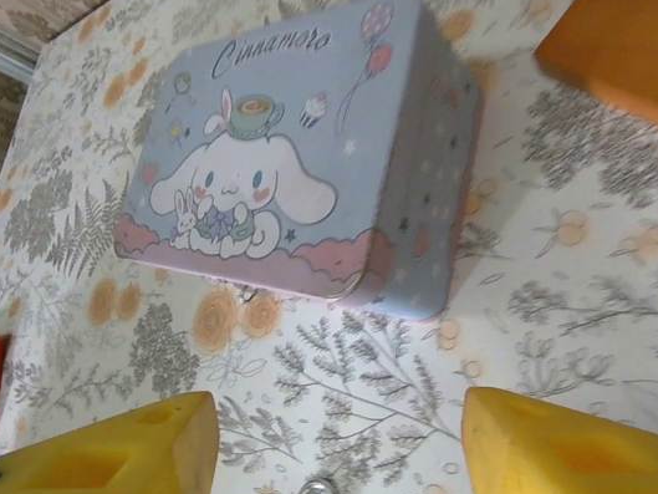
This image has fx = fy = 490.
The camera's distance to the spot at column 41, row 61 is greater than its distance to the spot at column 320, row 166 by 51 cm.
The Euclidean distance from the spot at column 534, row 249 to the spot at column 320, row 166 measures 10 cm.
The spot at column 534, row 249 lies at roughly 21 cm from the camera.
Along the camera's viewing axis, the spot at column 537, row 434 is 7 cm out.
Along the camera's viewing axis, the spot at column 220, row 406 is 29 cm out.
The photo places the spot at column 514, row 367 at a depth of 20 cm.
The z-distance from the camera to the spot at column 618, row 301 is 18 cm.
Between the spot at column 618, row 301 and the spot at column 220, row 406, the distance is 22 cm.
